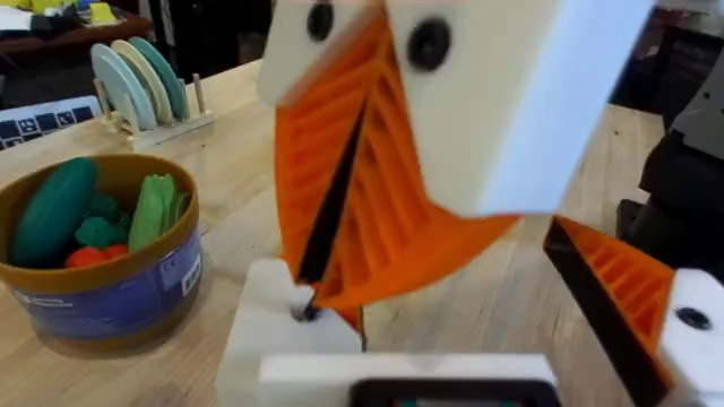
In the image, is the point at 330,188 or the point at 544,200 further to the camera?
the point at 330,188

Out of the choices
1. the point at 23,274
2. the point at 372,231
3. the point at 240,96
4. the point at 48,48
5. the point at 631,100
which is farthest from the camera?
the point at 631,100

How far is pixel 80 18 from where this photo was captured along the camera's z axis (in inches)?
50.47

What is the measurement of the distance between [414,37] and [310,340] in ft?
0.27

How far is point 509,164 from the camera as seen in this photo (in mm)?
81

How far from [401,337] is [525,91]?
0.29m

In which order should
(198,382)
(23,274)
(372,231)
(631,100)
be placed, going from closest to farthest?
(372,231) → (23,274) → (198,382) → (631,100)

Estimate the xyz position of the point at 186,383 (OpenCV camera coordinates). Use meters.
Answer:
(-0.123, 0.125, 0.292)

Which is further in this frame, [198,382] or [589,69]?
[198,382]

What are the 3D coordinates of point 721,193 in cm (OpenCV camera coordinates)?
(29.0, -1.1, 33.0)

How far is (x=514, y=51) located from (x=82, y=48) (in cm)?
161.5

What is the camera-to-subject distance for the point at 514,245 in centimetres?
44.7

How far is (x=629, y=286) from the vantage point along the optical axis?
0.10m

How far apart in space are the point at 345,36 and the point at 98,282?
0.23 m

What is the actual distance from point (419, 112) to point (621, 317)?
0.229 feet

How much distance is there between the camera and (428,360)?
95 mm

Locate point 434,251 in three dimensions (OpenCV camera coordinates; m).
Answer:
(0.019, 0.011, 0.101)

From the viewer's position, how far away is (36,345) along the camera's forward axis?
30.7 cm

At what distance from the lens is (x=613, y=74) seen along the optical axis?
83 mm

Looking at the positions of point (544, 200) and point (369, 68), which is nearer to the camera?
point (544, 200)

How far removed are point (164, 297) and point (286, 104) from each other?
8.35 inches

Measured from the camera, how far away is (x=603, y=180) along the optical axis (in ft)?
1.91

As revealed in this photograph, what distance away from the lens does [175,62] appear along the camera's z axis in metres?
2.57
